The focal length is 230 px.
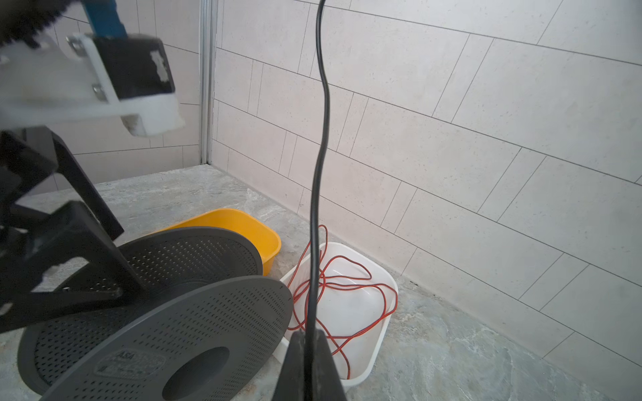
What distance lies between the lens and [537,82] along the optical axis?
14.50 inches

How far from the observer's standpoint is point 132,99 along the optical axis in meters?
0.119

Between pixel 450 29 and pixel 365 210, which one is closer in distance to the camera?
pixel 450 29

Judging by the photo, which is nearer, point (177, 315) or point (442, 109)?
point (177, 315)

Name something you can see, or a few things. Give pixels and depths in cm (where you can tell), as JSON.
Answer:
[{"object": "spool", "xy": [208, 330], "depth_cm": 17.0}, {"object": "black cable", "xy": [318, 174]}, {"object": "white tub", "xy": [364, 364], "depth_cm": 28.9}]

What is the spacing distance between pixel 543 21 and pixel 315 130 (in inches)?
16.76

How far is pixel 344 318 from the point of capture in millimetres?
400

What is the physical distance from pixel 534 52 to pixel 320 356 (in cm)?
53.8

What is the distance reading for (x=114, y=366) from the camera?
130mm

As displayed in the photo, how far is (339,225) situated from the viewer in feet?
2.080

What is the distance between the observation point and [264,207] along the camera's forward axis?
2.097 ft

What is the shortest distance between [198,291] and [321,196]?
0.512 metres

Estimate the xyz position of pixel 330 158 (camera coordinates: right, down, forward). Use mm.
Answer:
(56, -138, 591)

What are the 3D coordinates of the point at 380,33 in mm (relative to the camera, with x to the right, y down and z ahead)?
(144, -344, 456)

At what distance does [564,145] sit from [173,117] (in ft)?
1.840

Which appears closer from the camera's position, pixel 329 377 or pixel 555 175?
pixel 329 377

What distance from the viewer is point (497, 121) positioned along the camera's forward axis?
0.407 meters

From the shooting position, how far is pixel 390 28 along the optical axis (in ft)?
1.459
